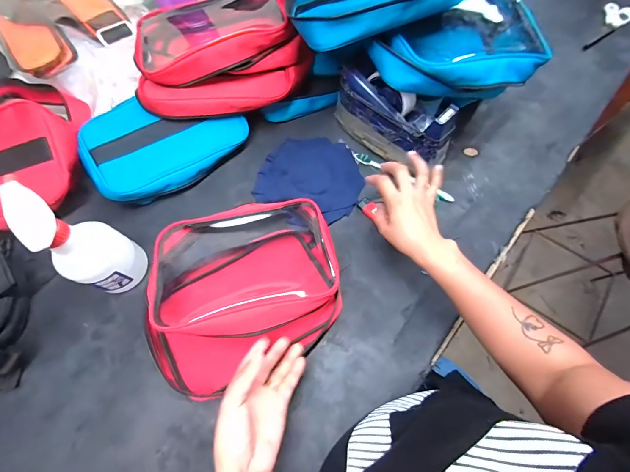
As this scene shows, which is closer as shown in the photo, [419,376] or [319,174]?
[419,376]

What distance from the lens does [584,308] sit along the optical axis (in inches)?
49.14

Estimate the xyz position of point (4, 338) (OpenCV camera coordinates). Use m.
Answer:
(-0.410, 0.135, 0.406)

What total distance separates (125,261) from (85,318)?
110mm

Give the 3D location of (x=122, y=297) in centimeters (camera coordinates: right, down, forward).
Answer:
(-28.1, 9.0, 45.1)

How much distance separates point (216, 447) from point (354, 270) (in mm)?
280

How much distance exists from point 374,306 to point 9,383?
1.637 feet

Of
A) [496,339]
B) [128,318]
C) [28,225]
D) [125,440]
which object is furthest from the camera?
[128,318]

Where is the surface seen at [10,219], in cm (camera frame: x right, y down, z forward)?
(-29.8, -1.6, 30.1)

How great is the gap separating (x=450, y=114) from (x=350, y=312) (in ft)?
1.037

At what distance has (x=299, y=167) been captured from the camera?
52.4 cm

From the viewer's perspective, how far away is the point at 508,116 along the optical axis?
0.585m

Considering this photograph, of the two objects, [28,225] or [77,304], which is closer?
[28,225]

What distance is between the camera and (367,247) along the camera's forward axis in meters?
0.486

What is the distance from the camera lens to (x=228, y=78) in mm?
484

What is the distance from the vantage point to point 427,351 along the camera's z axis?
42.7 centimetres

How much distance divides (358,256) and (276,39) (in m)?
0.359

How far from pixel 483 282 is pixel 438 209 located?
0.166 metres

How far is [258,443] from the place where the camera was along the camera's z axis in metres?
0.295

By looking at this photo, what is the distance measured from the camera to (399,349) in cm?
42.9

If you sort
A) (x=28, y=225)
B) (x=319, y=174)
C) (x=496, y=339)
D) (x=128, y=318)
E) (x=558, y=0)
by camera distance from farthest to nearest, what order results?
(x=558, y=0)
(x=319, y=174)
(x=128, y=318)
(x=496, y=339)
(x=28, y=225)

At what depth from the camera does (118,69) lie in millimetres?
516
